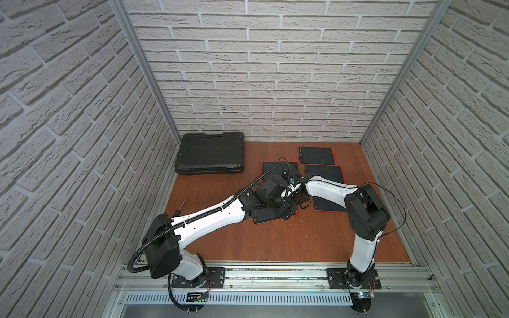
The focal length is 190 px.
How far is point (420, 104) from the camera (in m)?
0.814
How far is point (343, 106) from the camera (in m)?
1.075
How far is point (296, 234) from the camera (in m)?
0.871
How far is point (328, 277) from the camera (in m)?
0.756
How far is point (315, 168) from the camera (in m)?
1.096
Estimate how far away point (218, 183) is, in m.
1.060
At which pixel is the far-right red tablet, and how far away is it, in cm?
(317, 155), 116.1 cm
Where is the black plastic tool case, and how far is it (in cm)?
(198, 153), 106.9 cm
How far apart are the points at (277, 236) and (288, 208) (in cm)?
26.4
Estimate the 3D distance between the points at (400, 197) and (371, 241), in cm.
56.0
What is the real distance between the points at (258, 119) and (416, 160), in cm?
79.8
